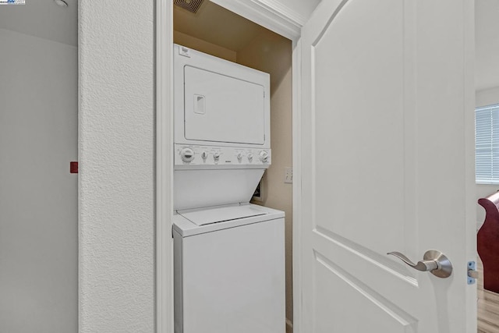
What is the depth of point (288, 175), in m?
1.587
